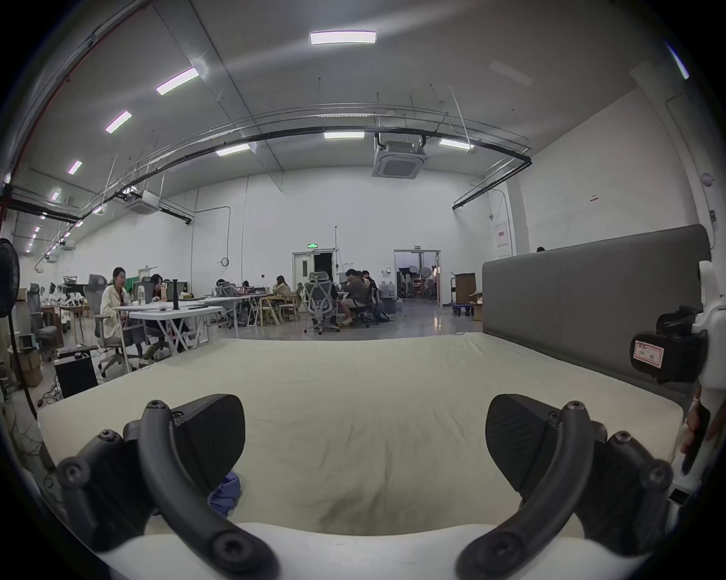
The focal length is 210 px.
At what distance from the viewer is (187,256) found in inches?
262.78

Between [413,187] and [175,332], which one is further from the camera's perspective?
[413,187]

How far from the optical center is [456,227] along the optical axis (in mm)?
7477

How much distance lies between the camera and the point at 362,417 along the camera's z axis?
0.538 metres

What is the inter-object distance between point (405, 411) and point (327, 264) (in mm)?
6957

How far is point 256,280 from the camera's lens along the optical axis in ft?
22.916

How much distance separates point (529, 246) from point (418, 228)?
4.271 metres

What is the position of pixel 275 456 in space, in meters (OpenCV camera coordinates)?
(-0.194, 0.364, 0.355)

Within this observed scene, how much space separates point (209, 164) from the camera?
5.399m

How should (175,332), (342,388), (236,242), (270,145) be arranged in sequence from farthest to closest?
1. (236,242)
2. (270,145)
3. (175,332)
4. (342,388)

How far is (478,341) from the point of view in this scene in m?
1.212

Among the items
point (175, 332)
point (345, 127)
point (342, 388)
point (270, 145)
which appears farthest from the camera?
point (270, 145)

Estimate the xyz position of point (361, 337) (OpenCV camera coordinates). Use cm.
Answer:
(-4.0, 81.6, 370.3)

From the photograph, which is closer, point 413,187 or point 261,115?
point 261,115

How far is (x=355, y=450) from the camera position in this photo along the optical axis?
395 millimetres

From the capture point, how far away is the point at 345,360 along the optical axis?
3.430ft

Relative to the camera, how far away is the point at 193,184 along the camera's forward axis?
6253 mm

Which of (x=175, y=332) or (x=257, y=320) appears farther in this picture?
(x=257, y=320)

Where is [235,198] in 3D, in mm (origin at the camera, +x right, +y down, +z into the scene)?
(-4904, -3542, 6821)

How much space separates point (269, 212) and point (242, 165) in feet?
6.755

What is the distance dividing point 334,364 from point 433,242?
7.313 m

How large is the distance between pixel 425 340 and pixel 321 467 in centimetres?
113.4

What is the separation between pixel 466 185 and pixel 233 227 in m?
9.225
